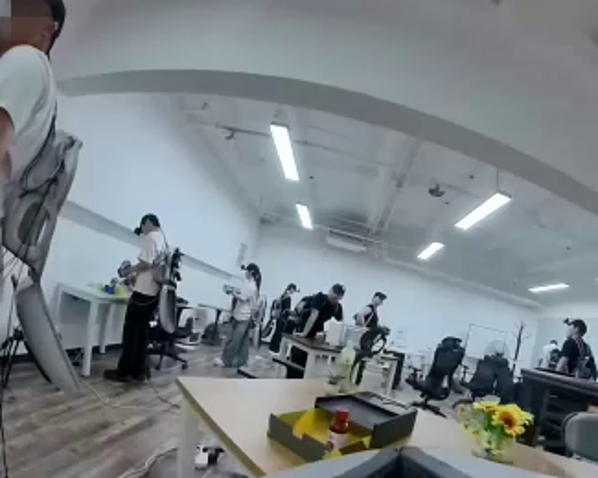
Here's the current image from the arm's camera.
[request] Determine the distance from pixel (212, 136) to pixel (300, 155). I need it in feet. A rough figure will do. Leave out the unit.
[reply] 4
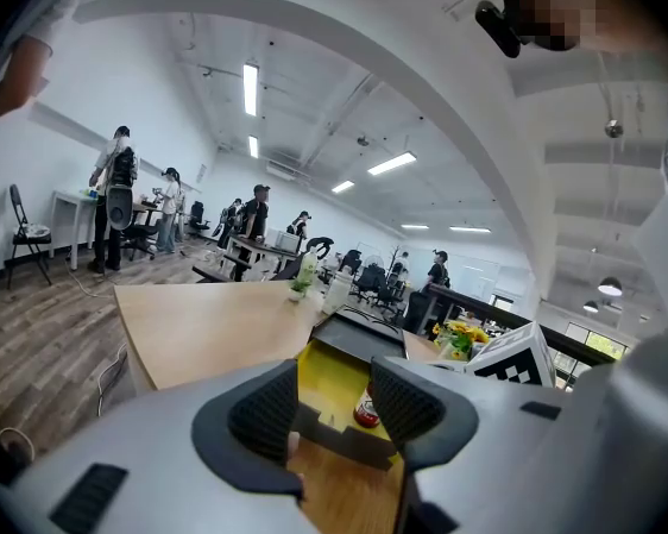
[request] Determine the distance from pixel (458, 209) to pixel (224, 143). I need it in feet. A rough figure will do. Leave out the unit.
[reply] 23
